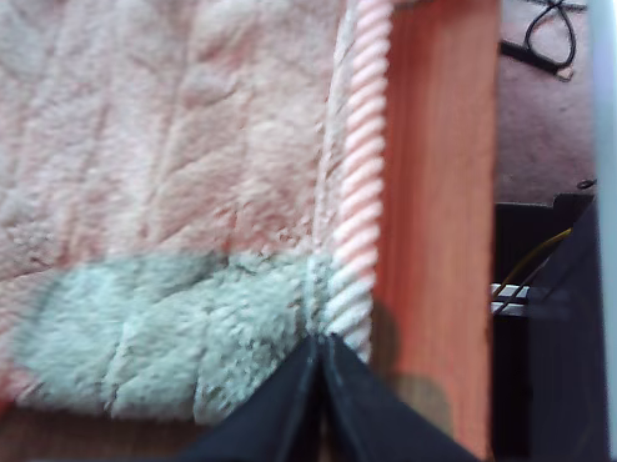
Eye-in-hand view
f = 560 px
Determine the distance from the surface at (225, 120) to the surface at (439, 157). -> 5.9 cm
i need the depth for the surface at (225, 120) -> 15.1 cm
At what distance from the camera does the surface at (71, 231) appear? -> 14.4 cm
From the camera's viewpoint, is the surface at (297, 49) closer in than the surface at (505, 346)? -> yes
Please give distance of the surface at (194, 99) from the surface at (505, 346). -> 68.0 cm
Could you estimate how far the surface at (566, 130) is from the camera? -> 99.3 cm
